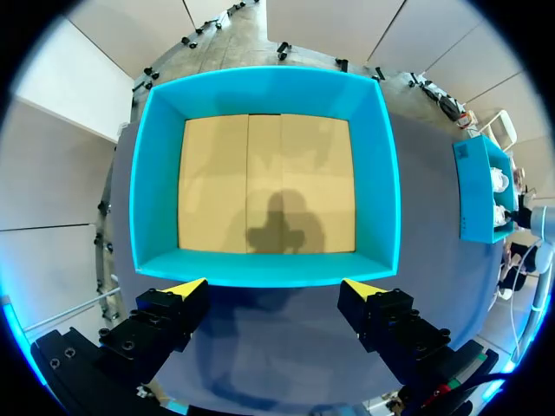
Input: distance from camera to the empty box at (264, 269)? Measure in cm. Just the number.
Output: 24.7
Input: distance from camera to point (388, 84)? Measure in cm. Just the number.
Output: 114.1
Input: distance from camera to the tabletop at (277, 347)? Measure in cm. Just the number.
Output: 34.2
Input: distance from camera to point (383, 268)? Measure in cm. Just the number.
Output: 21.9
